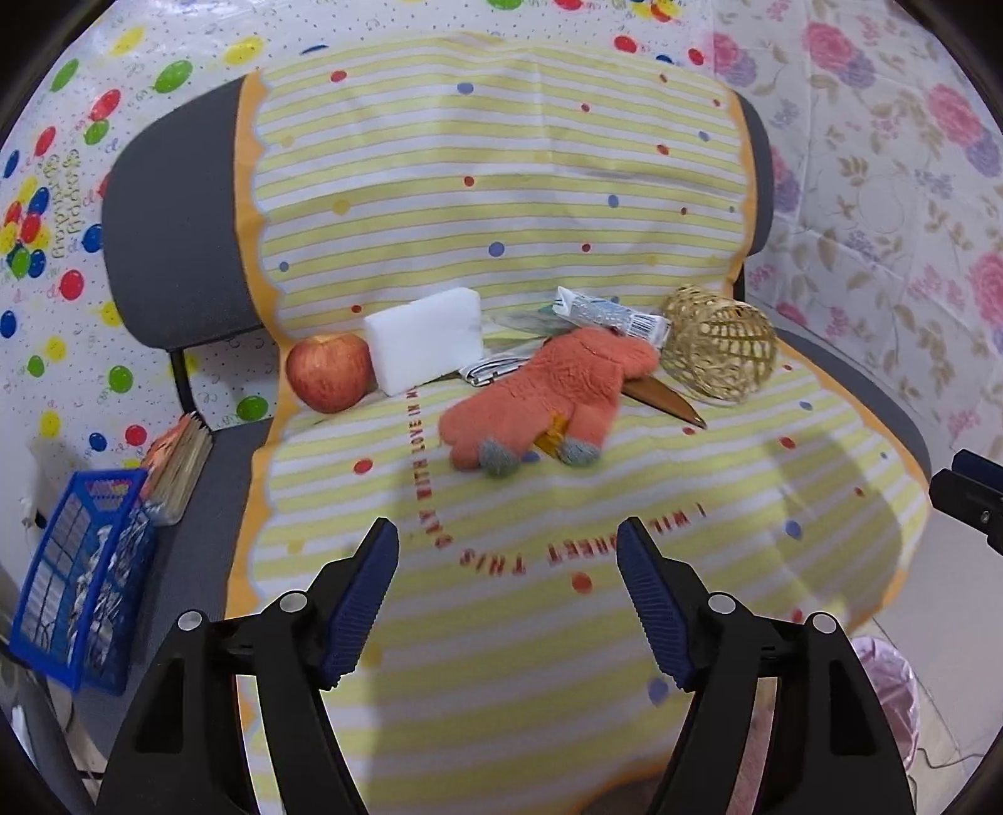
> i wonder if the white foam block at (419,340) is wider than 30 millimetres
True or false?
True.
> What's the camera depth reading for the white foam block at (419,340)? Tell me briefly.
It's roughly 315 millimetres from the lens.
